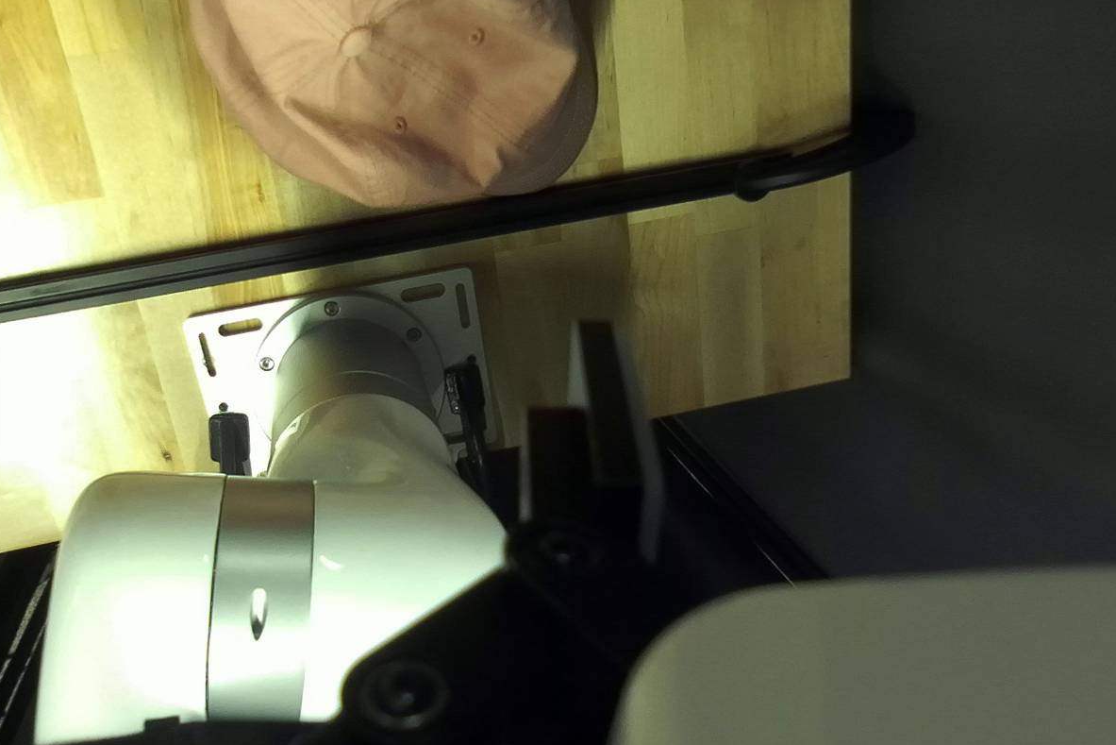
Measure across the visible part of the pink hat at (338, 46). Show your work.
True size ≈ 19.1 cm
Edge pixels: (197, 46), (586, 46)
Size in the image = 586 − 197 = 389 px
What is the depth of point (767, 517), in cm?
98.3
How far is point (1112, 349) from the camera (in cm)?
50.0
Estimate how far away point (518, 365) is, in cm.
68.7
